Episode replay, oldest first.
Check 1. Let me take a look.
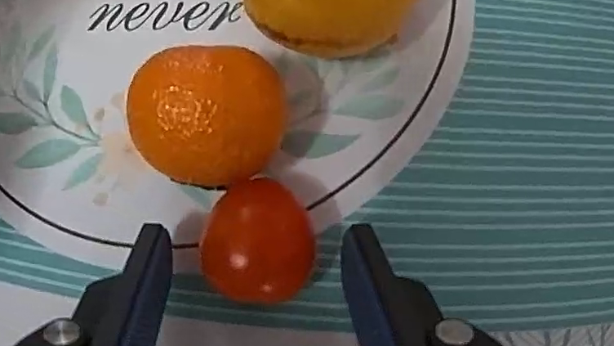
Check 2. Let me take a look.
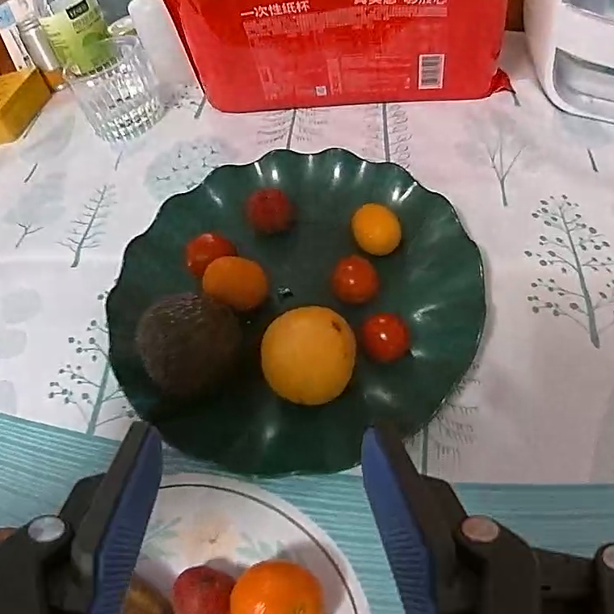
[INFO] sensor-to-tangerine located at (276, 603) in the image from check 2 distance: 19.5 cm
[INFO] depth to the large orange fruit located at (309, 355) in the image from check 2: 25.0 cm
